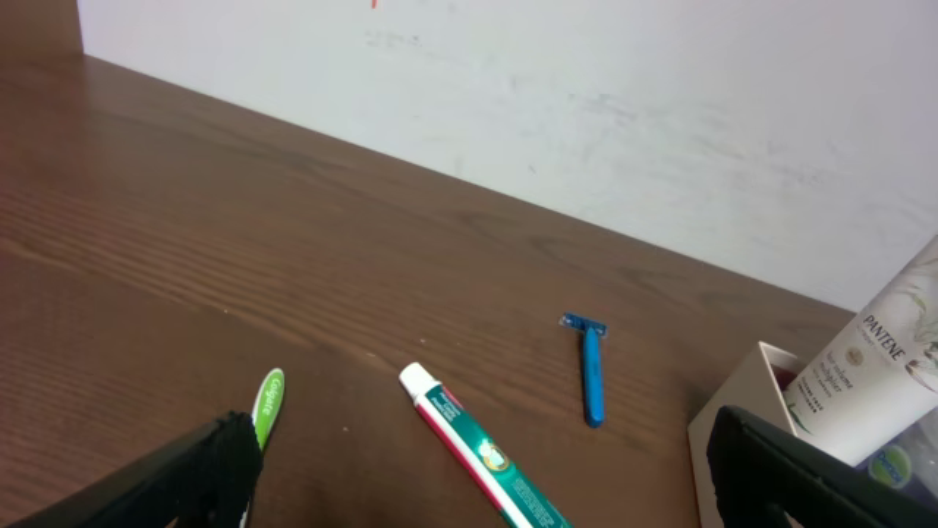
1. Of the blue razor at [594, 329] and the tube at [516, 497], which do my fingertips lie closer to? Use a full sentence.
Among the blue razor at [594, 329] and the tube at [516, 497], the end effector's fingertips are closer to the tube.
